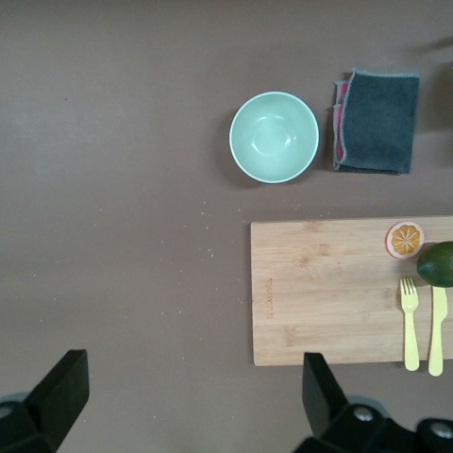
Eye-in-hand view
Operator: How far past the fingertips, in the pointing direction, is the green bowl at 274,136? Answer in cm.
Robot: About 38.6 cm, forward only.
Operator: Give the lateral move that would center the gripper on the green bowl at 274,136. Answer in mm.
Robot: My estimate is 88 mm right.
